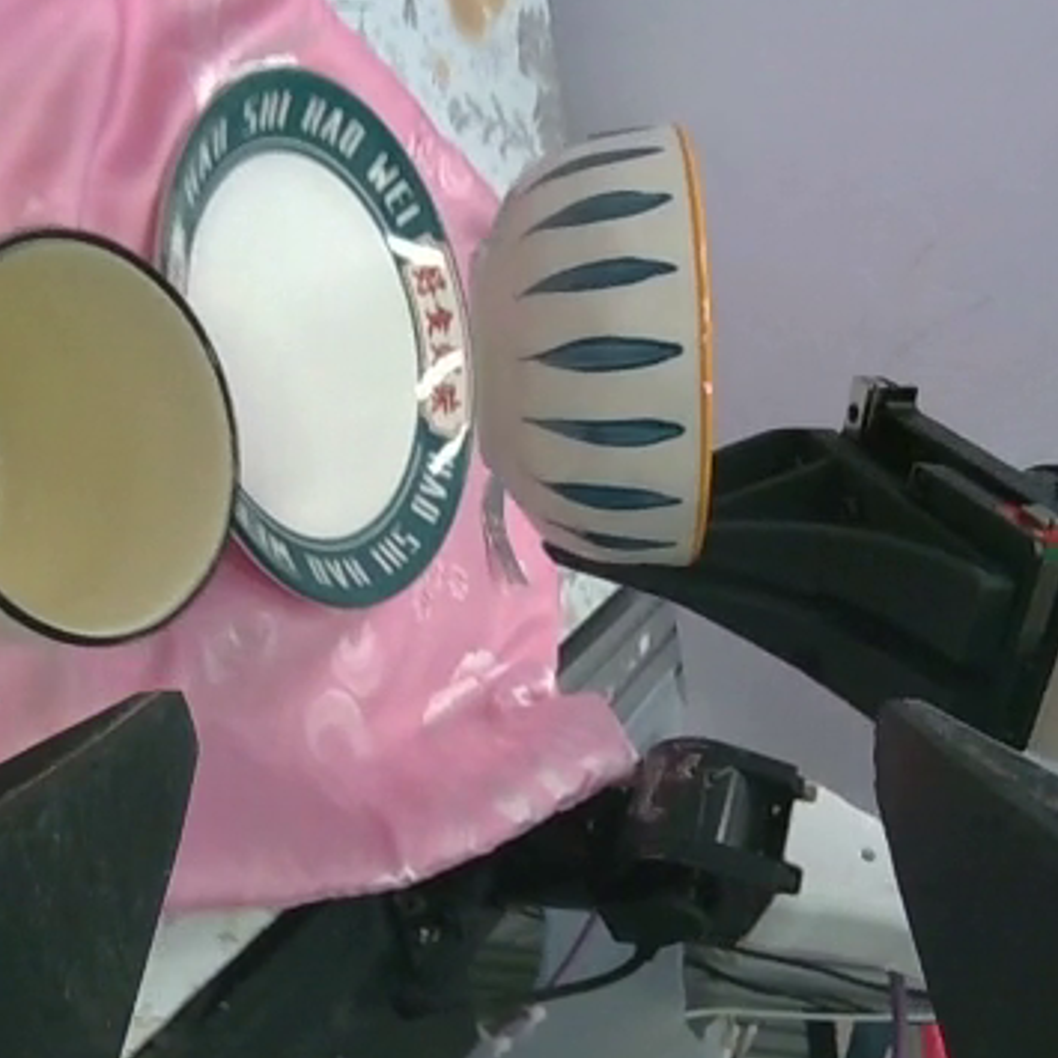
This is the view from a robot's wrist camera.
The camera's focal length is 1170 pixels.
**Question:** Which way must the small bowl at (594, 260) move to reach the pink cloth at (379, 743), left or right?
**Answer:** left

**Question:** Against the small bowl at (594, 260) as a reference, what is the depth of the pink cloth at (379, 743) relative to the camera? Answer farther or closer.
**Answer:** farther

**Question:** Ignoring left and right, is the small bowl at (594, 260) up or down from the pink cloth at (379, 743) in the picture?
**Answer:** up

